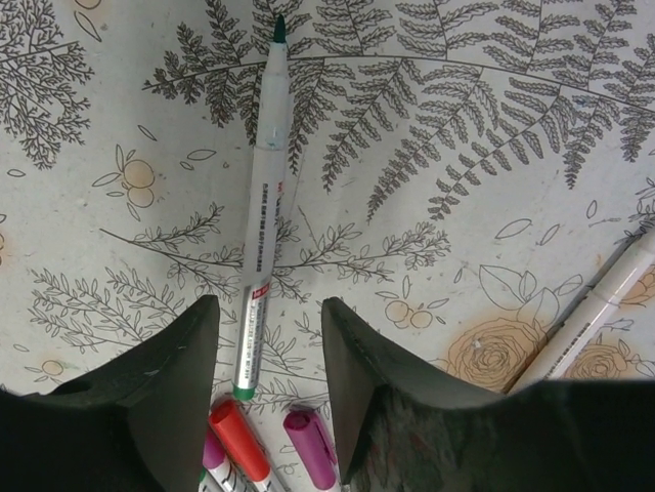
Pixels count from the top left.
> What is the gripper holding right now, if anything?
Nothing; its fingers are open with a gap between them.
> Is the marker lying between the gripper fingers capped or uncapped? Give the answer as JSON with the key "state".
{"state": "uncapped"}
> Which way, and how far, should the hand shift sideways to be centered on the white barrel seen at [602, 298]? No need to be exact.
12 cm to the right
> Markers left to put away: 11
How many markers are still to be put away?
There are 11 markers left to put away.
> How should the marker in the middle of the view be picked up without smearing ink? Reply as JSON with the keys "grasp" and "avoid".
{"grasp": "the middle of the white barrel", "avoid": "the exposed dark tip"}
